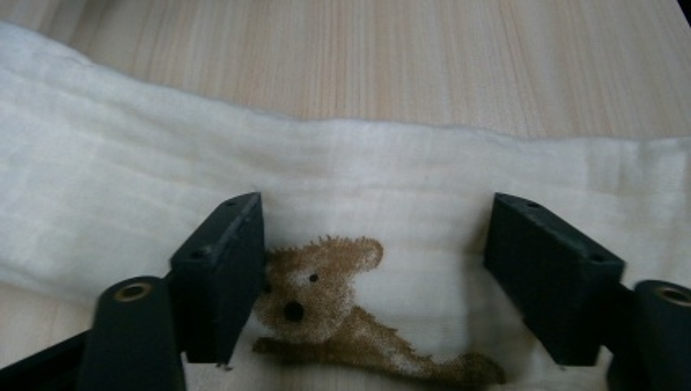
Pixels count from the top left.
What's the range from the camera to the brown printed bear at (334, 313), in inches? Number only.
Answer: 3.3
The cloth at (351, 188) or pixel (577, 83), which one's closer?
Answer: cloth at (351, 188)
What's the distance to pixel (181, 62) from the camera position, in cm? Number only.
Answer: 13.9
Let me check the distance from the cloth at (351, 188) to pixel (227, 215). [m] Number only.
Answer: 0.034
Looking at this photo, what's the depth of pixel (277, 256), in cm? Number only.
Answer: 9.2
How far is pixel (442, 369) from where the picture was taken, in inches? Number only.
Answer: 3.2
